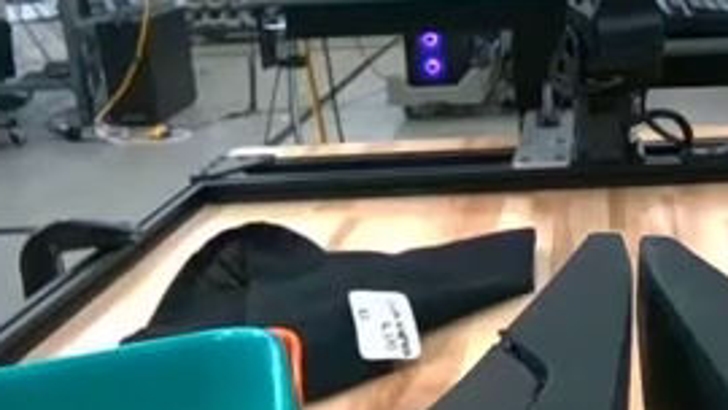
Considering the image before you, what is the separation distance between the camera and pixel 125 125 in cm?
458.7

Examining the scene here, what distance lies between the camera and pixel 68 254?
2.402ft

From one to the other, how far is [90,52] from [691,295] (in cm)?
476.6

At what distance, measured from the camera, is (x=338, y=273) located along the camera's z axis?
60.8 cm

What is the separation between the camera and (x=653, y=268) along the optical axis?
0.296 ft

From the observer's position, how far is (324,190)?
2.742ft

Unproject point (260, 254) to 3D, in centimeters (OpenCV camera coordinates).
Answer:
(-6.6, 3.2, 62.3)

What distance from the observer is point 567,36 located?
2.448 feet

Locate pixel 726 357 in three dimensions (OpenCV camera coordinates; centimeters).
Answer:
(3.0, 1.3, 6.9)

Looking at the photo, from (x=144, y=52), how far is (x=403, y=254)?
4.109 m

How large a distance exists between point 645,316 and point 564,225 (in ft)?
2.055

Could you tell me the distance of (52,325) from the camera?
2.074 feet

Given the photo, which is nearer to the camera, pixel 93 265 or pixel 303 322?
pixel 303 322

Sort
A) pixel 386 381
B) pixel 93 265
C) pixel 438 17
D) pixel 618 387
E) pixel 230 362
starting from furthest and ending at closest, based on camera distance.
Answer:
pixel 438 17 → pixel 93 265 → pixel 386 381 → pixel 230 362 → pixel 618 387

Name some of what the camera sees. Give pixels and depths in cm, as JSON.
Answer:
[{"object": "tupperware", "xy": [87, 408], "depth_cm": 38.9}]

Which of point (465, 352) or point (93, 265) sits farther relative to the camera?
point (93, 265)

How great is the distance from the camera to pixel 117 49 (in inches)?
180.24

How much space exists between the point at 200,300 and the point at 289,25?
2.331 feet
